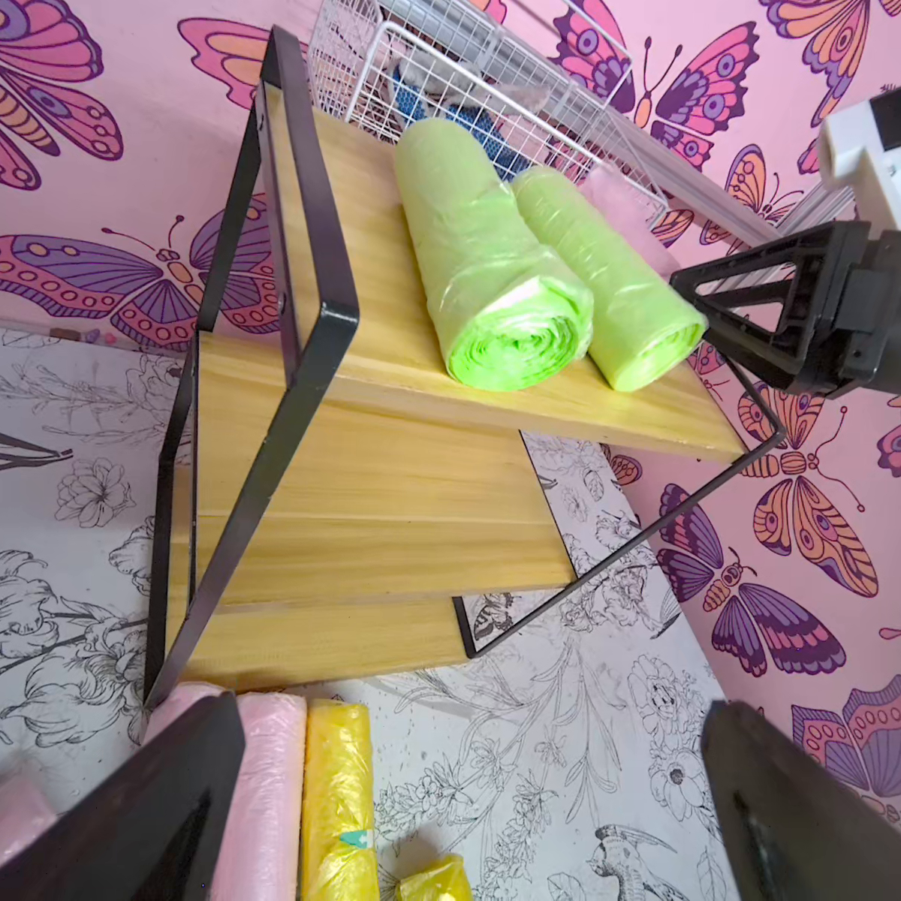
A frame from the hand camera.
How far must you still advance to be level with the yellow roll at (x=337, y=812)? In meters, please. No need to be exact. Around 0.14 m.
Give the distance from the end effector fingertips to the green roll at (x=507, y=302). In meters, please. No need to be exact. Around 0.13 m.
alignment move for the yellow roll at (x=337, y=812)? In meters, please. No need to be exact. 0.10 m to the left, 0.29 m down.
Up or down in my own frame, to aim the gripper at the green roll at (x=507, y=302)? Up.
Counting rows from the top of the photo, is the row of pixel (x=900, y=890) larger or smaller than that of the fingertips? Larger.
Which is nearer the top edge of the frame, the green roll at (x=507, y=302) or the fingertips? The green roll at (x=507, y=302).
